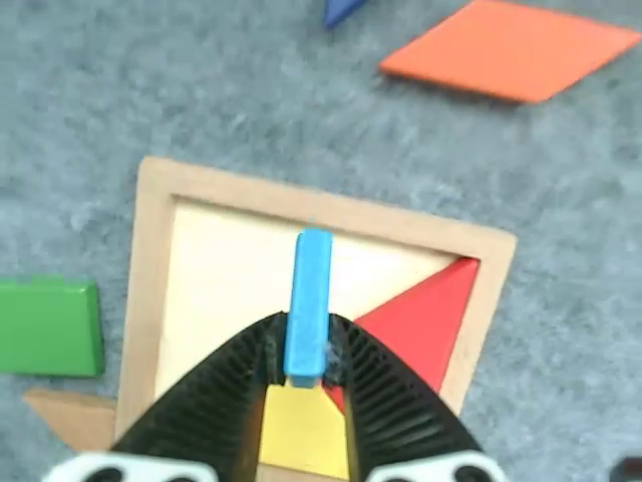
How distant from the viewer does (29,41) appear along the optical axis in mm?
143

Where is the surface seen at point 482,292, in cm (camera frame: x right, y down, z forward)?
(4.9, 1.7, 15.0)

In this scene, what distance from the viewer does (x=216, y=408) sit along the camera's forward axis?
87mm

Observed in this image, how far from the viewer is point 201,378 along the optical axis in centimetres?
9.3

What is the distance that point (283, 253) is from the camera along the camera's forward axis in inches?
6.08

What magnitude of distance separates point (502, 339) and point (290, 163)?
3.84 inches

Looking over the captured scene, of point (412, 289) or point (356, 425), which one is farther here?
point (412, 289)

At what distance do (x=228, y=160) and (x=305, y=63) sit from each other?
0.04 m

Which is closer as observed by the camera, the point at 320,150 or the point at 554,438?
the point at 320,150

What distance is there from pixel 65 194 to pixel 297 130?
0.269ft

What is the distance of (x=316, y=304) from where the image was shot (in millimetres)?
110

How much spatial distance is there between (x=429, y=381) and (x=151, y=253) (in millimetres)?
104

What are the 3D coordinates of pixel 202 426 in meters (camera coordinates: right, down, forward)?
(-0.024, 0.033, 0.082)

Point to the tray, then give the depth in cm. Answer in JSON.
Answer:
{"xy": [153, 291], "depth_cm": 15.4}

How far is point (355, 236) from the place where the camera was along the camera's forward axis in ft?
0.49

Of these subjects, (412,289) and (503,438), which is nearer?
(412,289)

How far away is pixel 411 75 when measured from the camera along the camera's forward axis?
0.444ft

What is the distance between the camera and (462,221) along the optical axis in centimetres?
15.3
